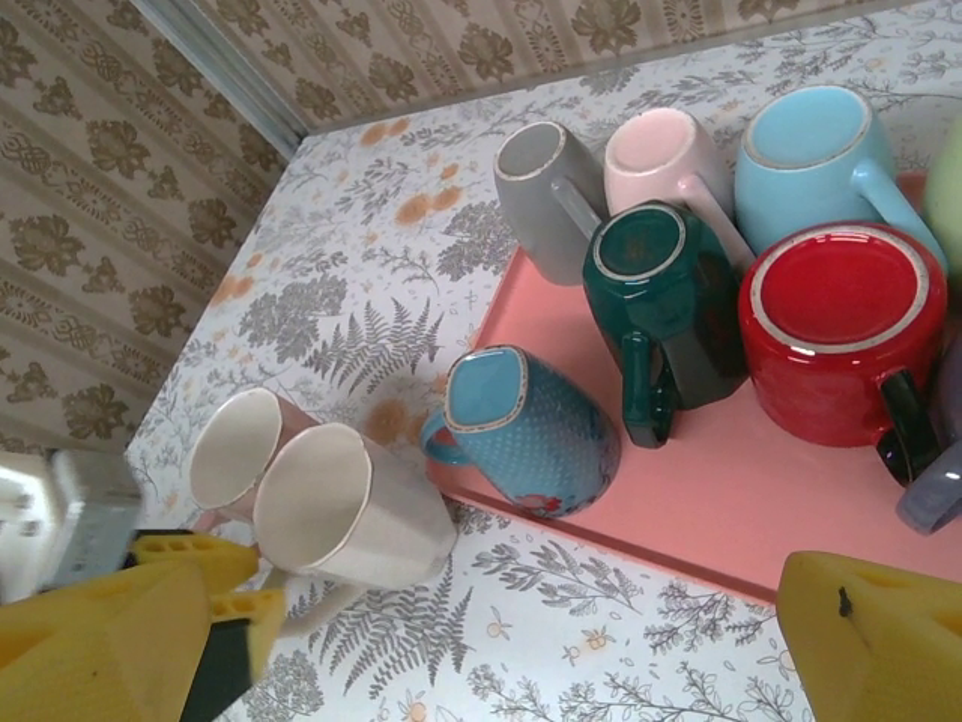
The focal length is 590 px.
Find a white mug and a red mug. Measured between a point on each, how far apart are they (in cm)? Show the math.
White mug: at (338, 518), depth ≈ 37.7 cm
Red mug: at (844, 301), depth ≈ 25.8 cm
Gap across the image ≈ 28.4 cm
Depth gap = 37.7 - 25.8 = 11.9 cm
Straight-line distance = sqrt(gap across the image^2 + depth gap^2) = sqrt(28.4^2 + 11.9^2) = 30.8 cm
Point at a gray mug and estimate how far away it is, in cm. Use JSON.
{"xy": [549, 179], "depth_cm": 37.3}
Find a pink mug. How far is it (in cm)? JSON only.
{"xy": [663, 157], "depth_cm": 32.6}
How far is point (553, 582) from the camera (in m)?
0.348
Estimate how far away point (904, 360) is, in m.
0.241
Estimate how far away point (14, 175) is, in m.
0.608
